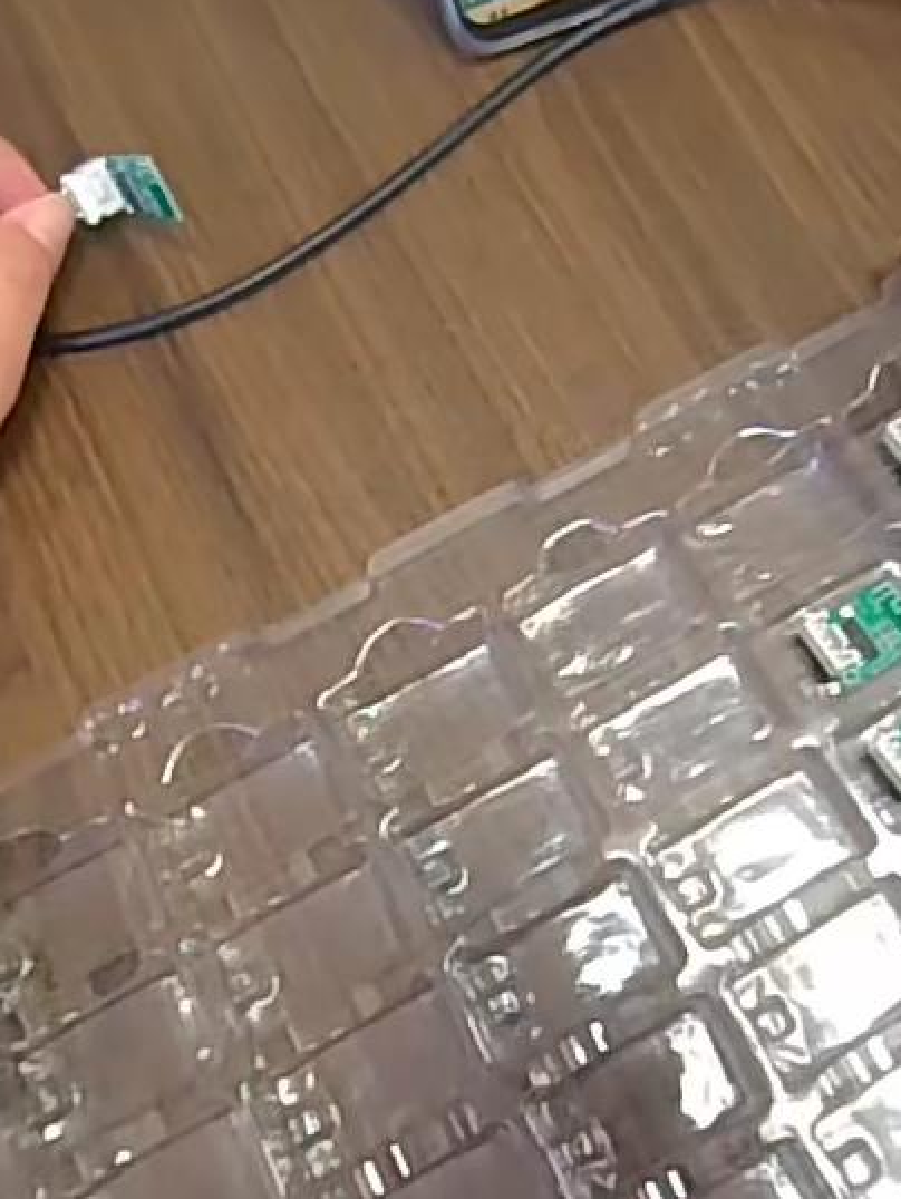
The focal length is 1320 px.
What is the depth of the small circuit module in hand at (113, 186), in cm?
33.2
